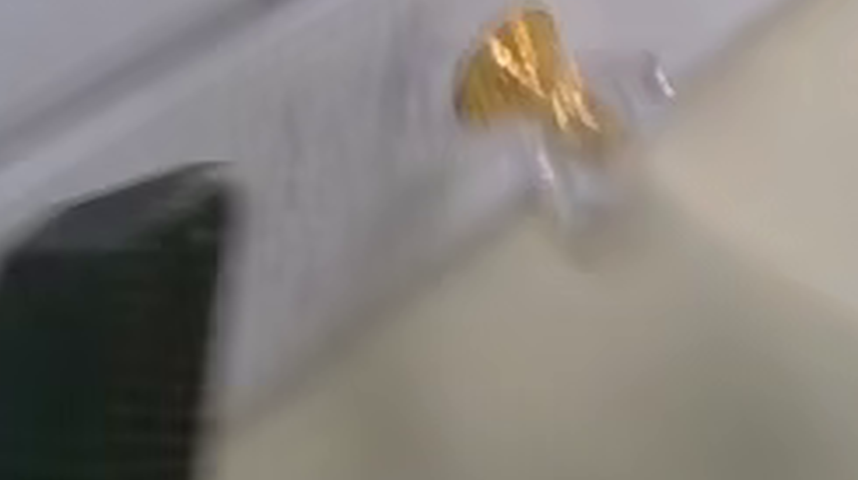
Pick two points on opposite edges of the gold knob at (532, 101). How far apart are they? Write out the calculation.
Real span ~ 1.1 cm
Opposite edges: (490, 128), (579, 72)
Span in the image = sqrt((579 - 490)**2 + (128 - 72)**2) = 105 px
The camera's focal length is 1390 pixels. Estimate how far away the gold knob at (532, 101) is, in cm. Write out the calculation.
Distance from the camera = focal length * real span / span in the image = 1390 * 1.1 / 105 = 14.6 cm
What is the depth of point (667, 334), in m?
0.158
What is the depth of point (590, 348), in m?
0.156
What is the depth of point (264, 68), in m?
0.112
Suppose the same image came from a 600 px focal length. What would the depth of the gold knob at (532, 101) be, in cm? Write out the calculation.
Distance from the camera = focal length * real span / span in the image = 600 * 1.1 / 105 = 6.3 cm
